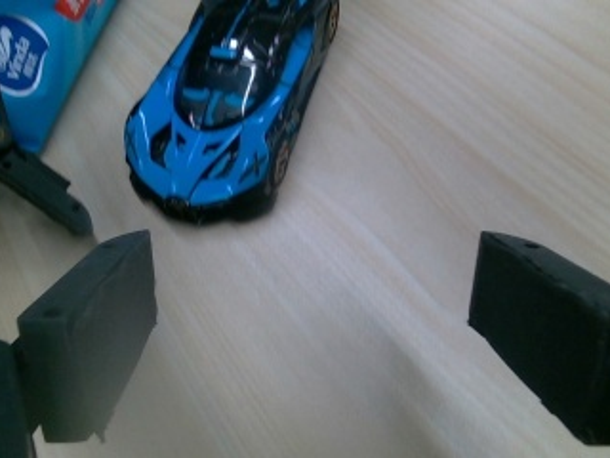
What depth does the camera see the spot at (372, 98) at?
Options: 12.7 inches | 7.8 inches
7.8 inches
What's the distance to the spot at (439, 289) from the camera position?
Options: 3.2 inches | 1.7 inches | 6.1 inches | 11.6 inches
6.1 inches
Tell which is farther away: the spot at (281, 193) or the spot at (546, 361).
Options: the spot at (281, 193) | the spot at (546, 361)
the spot at (281, 193)
In this photo, does the spot at (176, 208) lie less than 3 inches from the point the shot was taken from?
Options: Yes | No
No
What is the Euclidean distance between the spot at (582, 62) and the spot at (372, 98)?
Options: 7.5 inches | 14.7 inches | 3.9 inches
3.9 inches
Would the spot at (176, 380) be farther from the viewpoint than the spot at (582, 62)?
Options: No | Yes
No
how far apart the spot at (176, 380) and the spot at (176, 208)
Options: 5.6 inches | 2.5 inches | 12.3 inches | 1.2 inches
2.5 inches
Give the 3D distance separating the spot at (546, 361) and the spot at (281, 193).
Options: 3.1 inches | 2.1 inches | 7.0 inches | 4.7 inches
4.7 inches
